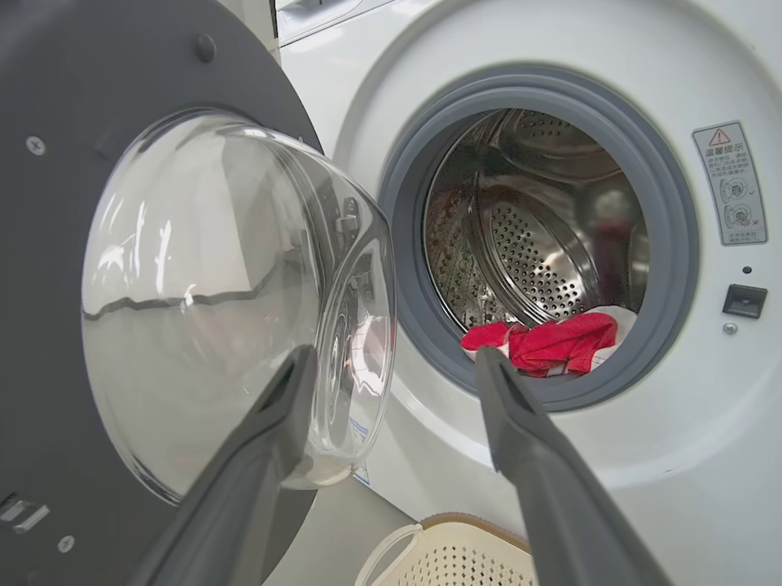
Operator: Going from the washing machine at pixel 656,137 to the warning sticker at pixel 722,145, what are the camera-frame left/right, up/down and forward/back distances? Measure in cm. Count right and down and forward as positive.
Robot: (2.7, 1.6, -2.5)
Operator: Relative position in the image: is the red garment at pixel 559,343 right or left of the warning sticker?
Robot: left
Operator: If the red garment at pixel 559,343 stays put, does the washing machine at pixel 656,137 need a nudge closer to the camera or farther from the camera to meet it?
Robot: farther
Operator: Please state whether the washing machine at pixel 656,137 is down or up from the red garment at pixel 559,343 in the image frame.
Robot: up
